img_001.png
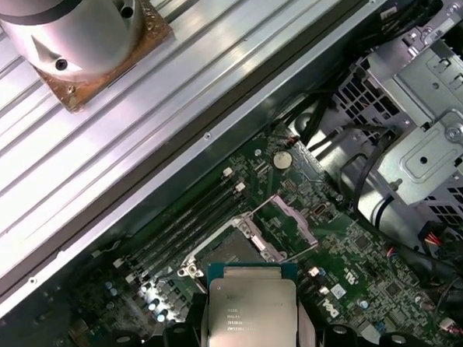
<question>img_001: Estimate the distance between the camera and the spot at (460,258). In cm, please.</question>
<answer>Roughly 24.3 cm</answer>
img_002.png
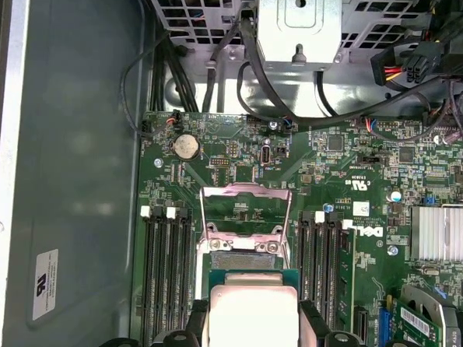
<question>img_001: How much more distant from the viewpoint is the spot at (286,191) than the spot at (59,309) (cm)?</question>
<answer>Roughly 6.4 cm</answer>
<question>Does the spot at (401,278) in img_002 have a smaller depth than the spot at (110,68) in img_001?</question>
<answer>Yep</answer>
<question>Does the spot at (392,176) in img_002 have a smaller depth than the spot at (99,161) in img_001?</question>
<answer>Yep</answer>
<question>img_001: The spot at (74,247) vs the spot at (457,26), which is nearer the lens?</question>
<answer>The spot at (74,247)</answer>
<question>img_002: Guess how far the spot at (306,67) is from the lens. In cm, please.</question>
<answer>Roughly 18.3 cm</answer>
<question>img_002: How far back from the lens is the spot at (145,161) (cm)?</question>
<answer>Roughly 26.1 cm</answer>
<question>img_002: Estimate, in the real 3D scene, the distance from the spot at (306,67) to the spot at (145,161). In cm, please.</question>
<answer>Roughly 15.1 cm</answer>
